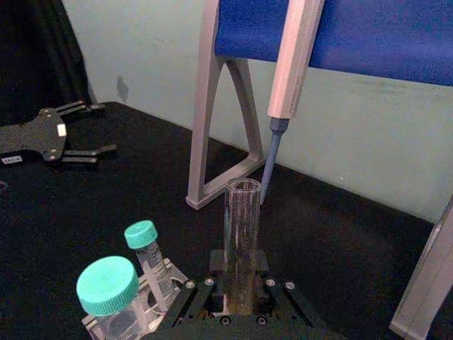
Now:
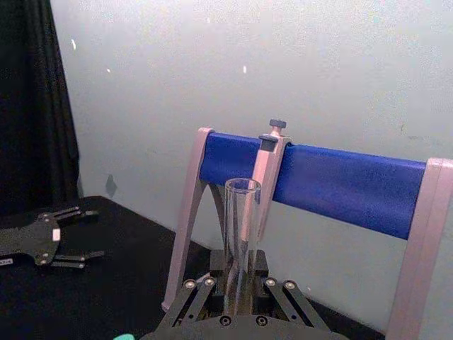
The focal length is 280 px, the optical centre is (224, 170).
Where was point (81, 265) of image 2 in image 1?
[93, 160]
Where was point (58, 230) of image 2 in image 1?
[63, 125]
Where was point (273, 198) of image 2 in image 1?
[309, 64]
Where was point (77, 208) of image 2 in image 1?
[81, 102]
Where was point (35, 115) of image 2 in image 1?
[23, 9]
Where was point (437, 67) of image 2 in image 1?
out of view
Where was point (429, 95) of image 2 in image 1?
out of view
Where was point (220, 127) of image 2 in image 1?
out of view
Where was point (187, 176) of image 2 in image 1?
[200, 51]
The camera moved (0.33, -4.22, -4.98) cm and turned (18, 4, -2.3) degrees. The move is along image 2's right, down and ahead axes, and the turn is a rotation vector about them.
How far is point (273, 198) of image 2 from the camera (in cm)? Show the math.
Same point in image 1: (309, 64)
Lens distortion: small
Corrected for the turn = (309, 64) rotated by (-18, -4, 2.3) degrees = (286, 160)
Shift in y = 160 - 198 = -38 px
Pixels from centre = 160 - 170 = -10 px
Depth = (focal length · move down - pixels from centre · move ahead) / shift = (280 · (-4.22) - (-10) · (-4.98)) / (-38) = (-1181.6 - 49.8) / (-38) = -1231.4 / (-38) = 32.4 cm
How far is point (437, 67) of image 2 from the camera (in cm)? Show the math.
Same point in image 1: out of view, so can't triangulate
Estimated depth ≈ 30.0 cm
